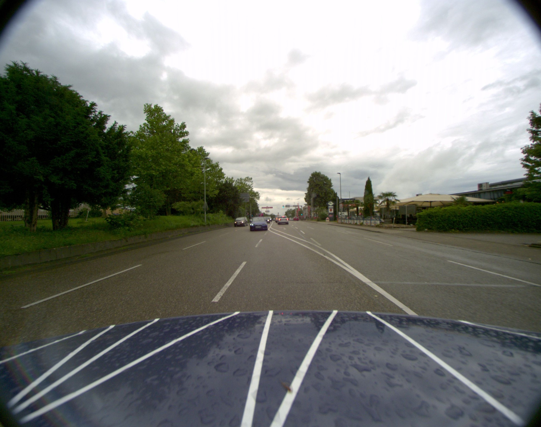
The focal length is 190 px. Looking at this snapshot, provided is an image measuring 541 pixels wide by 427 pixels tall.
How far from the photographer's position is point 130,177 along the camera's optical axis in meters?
12.6

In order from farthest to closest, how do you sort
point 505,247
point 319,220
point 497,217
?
point 319,220 > point 497,217 > point 505,247

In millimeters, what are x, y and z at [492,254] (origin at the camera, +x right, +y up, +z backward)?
(9572, -1668, -8228)

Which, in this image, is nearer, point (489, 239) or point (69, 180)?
point (69, 180)

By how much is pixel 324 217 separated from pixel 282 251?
41.0 meters

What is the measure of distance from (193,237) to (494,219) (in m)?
23.5

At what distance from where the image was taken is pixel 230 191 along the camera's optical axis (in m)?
38.5

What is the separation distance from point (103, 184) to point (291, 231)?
46.6 feet

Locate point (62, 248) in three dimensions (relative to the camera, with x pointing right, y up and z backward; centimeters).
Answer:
(-855, -135, -777)

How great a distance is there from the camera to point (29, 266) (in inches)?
261

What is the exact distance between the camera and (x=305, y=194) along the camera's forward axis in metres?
76.2

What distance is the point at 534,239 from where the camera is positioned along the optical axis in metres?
12.0

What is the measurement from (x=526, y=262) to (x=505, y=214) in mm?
11210

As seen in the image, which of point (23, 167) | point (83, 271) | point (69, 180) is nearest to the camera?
point (83, 271)

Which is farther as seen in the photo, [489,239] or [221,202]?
[221,202]

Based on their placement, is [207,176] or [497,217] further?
[207,176]

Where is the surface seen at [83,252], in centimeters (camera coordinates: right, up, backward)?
(-838, -164, -846)

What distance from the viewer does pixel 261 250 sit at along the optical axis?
9.07 m

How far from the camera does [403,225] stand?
71.3 feet

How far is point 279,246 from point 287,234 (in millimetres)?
6144

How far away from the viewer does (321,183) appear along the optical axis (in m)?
69.2

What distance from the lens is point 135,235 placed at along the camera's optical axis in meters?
11.6

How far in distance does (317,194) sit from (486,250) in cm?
6109
